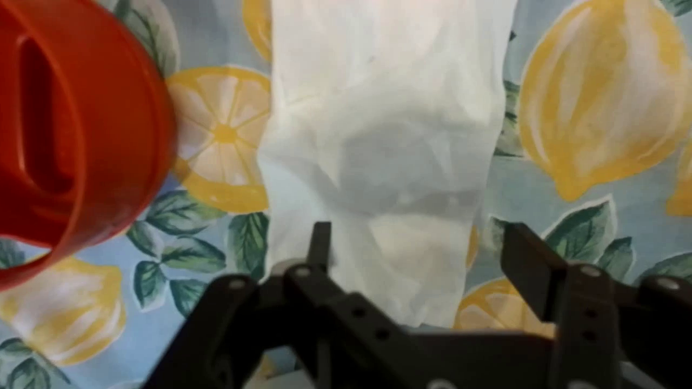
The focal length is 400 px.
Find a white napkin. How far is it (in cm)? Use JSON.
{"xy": [387, 92], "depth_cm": 17.0}
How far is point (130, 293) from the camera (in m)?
0.23
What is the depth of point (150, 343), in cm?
23.7
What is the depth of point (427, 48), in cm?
16.9
